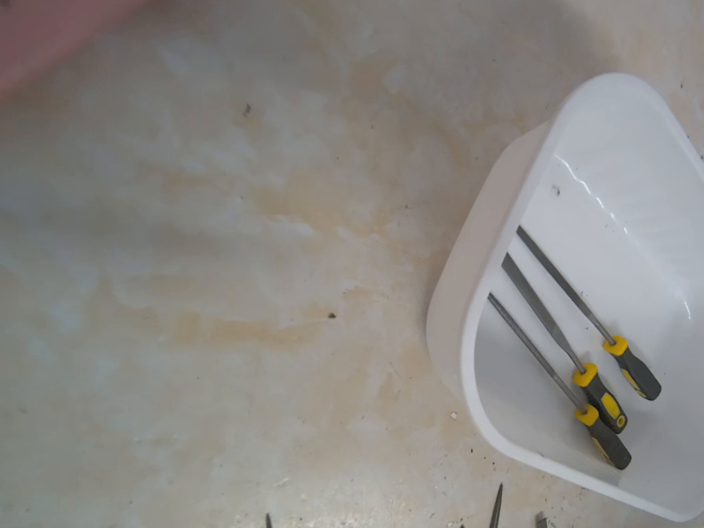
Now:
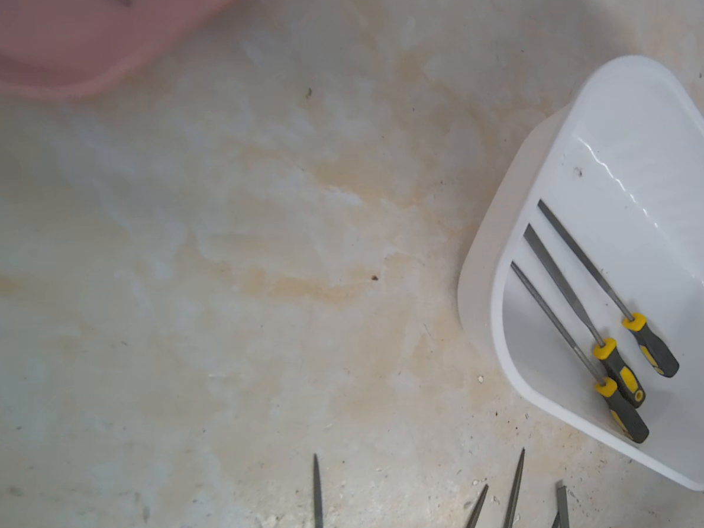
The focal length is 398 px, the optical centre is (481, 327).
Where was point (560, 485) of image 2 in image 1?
[540, 517]
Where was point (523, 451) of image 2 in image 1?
[501, 486]
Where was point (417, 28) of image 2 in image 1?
[374, 34]
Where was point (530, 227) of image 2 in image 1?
[507, 255]
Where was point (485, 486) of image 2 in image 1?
[461, 527]
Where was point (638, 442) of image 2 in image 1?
[620, 470]
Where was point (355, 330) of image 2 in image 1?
[311, 374]
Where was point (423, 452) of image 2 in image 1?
[392, 499]
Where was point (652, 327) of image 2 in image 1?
[634, 350]
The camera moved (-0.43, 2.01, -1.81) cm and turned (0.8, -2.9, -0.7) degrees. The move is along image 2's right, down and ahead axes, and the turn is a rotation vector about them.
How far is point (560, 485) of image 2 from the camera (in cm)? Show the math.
In image 1: (540, 517)
Lens distortion: small, but non-square pixels can throw off triangulation
Estimated depth ≈ 29.0 cm
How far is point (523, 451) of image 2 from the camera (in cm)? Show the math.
In image 1: (501, 486)
Lens distortion: small, but non-square pixels can throw off triangulation
Estimated depth ≈ 26.6 cm
